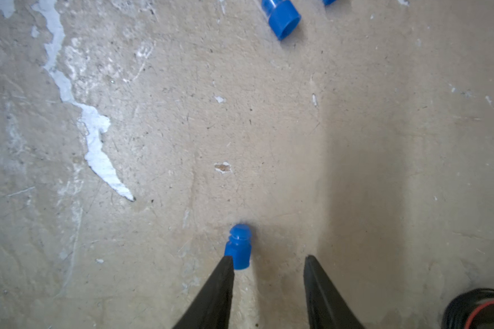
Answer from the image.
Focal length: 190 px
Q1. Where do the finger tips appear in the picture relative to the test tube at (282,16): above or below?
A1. Below.

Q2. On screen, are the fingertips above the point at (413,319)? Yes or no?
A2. Yes.

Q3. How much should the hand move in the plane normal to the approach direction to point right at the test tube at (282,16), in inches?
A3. 0.3 inches to the right, 4.2 inches up.

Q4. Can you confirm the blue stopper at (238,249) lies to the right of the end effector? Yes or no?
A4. No.

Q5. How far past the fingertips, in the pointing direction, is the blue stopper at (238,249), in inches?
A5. About 0.5 inches.

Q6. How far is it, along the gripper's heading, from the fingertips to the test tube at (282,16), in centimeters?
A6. About 6.0 centimeters.

